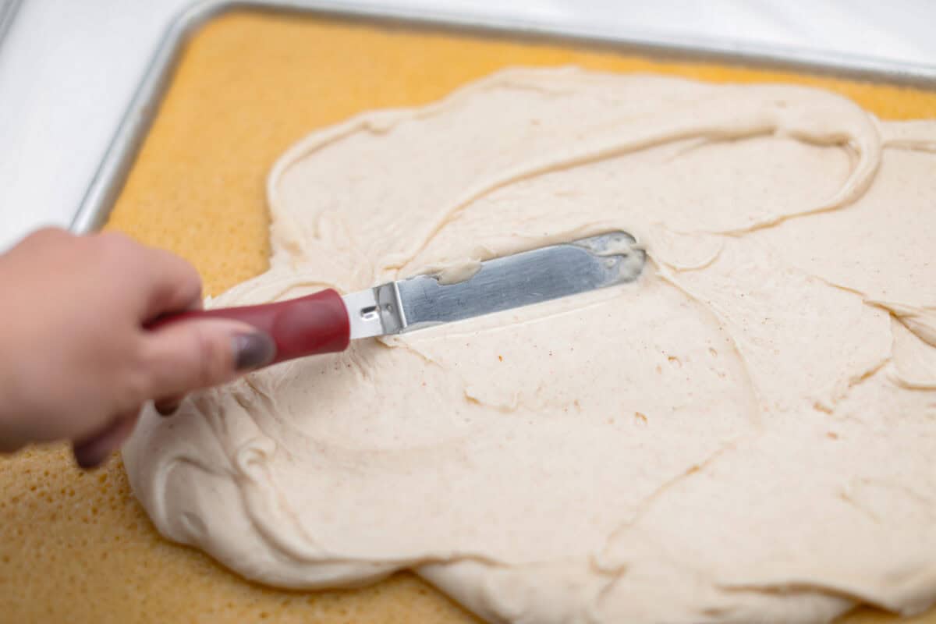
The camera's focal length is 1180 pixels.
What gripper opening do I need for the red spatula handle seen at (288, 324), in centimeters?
About 2.2 centimeters, judging by the image.
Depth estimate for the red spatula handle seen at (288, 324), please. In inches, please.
16.3 inches, roughly.
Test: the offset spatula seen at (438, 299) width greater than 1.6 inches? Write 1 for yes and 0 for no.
0
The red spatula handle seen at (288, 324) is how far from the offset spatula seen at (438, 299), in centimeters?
It comes to 7.1 centimeters.
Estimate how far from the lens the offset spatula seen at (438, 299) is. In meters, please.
Looks like 0.463 meters.
